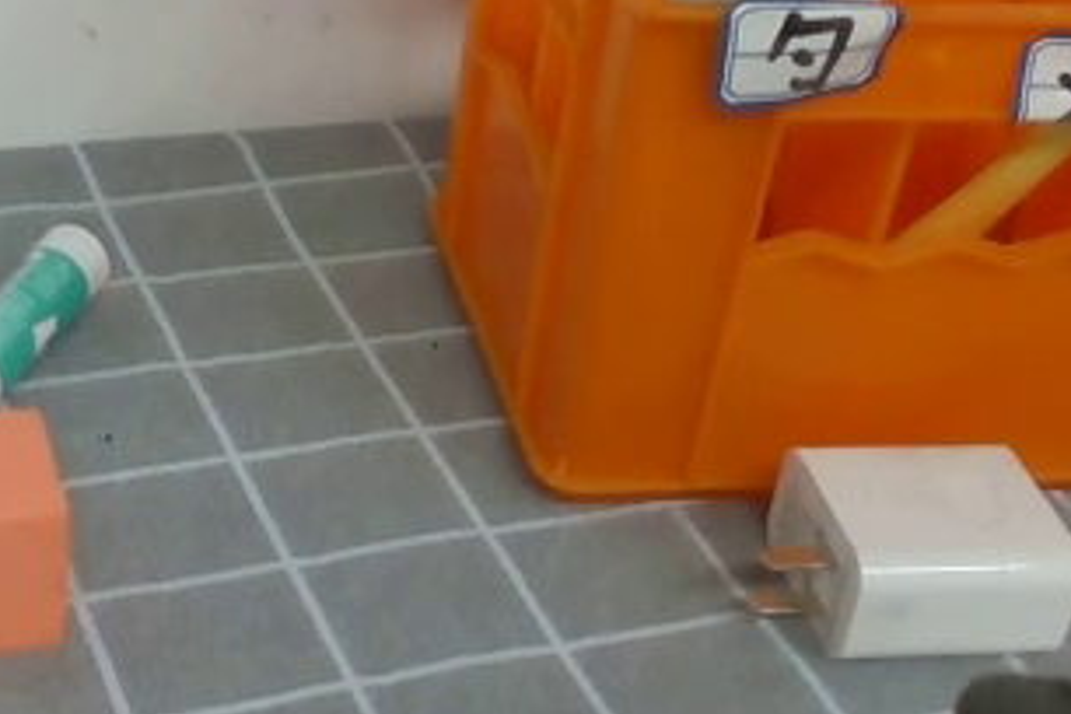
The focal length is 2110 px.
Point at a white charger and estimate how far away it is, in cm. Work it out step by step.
Location: (908, 547)
Edges: (916, 451), (920, 654)
Apparent span = sqrt((920 - 916)**2 + (654 - 451)**2) = 203 px
Actual span ~ 4.7 cm
Depth = focal length * actual span / apparent span = 2110 * 4.7 / 203 = 48.9 cm
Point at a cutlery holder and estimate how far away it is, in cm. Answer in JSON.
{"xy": [684, 194], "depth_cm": 46.6}
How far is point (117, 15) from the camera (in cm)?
63.8
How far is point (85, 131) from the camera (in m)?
0.657
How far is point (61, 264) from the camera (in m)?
0.562
